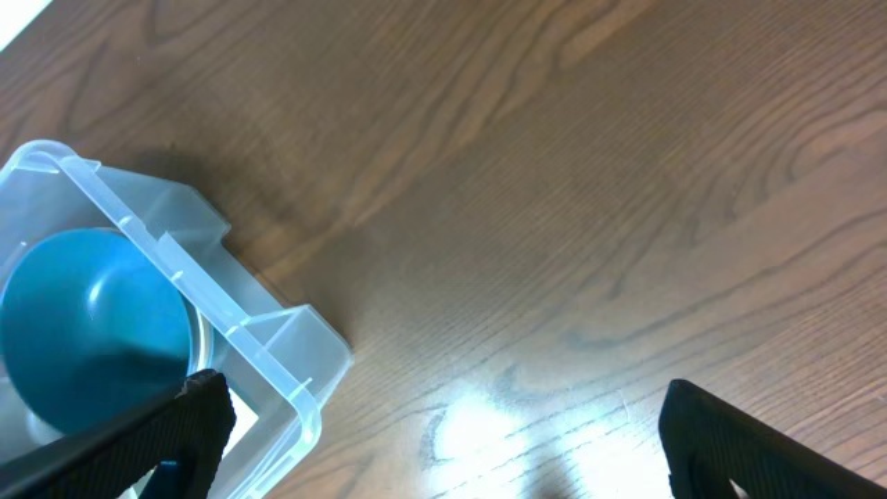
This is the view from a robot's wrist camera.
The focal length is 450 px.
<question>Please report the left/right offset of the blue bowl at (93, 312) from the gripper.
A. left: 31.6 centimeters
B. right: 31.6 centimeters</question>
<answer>A</answer>
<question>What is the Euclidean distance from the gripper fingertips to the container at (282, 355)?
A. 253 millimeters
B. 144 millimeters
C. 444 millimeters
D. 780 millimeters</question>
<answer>A</answer>
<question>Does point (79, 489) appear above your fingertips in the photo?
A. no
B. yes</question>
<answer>A</answer>
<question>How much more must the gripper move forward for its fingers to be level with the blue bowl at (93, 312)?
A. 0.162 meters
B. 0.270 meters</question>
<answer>B</answer>
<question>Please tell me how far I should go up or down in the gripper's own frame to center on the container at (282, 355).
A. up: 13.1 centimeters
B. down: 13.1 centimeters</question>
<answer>B</answer>
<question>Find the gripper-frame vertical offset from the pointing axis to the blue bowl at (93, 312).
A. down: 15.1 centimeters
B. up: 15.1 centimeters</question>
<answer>A</answer>
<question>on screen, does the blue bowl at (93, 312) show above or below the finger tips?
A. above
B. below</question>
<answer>A</answer>
